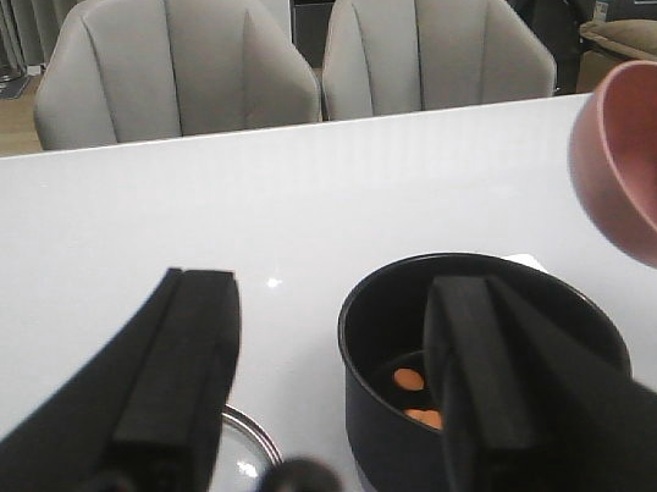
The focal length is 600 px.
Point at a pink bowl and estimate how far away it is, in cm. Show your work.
Position in the image: (651, 193)
Edges: (646, 61), (646, 263)
Apparent size = 263 - 61 = 202 px
True size: about 12.3 cm
Depth = focal length * true size / apparent size = 600 * 12.3 / 202 = 36.5 cm
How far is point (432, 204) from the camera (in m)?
0.692
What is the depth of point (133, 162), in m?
0.795
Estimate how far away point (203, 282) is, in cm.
10.1
